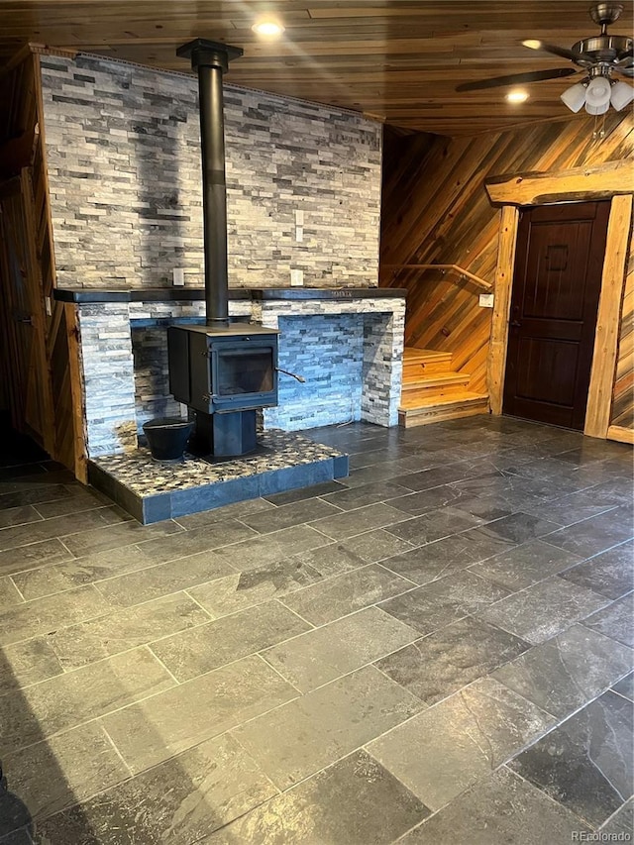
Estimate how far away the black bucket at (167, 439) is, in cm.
408.2
